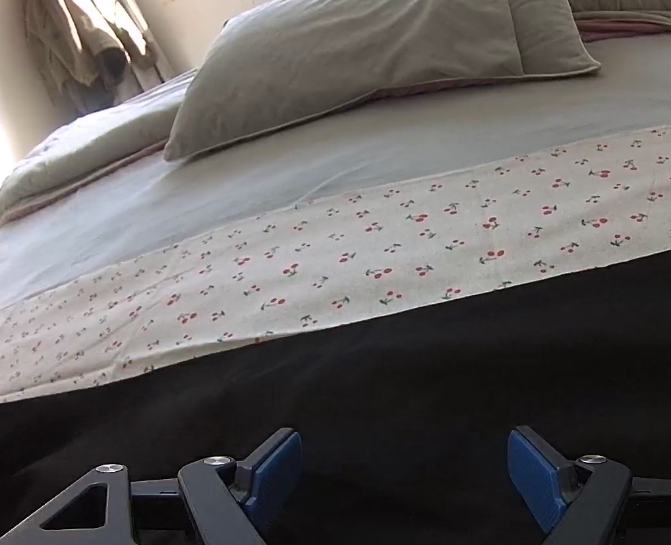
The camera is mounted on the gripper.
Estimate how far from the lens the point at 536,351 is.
22.4 centimeters
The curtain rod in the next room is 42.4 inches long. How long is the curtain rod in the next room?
42.4 inches
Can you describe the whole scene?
A bed with a pale sheet is seen at a tilted angle, with bedding on top and some clothes hanging in the background at the upper left. A light cloth with a small red and green print and a plain black cloth lie across the nearer part. Two gripper fingers with blue pads reach in from the bottom edge.
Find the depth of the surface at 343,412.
23.9 centimeters
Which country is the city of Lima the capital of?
Peru
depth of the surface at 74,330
43.4 centimeters
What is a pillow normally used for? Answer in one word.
Sleeping
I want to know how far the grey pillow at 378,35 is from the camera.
60.6 centimeters
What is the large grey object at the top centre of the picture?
It is a pillow.
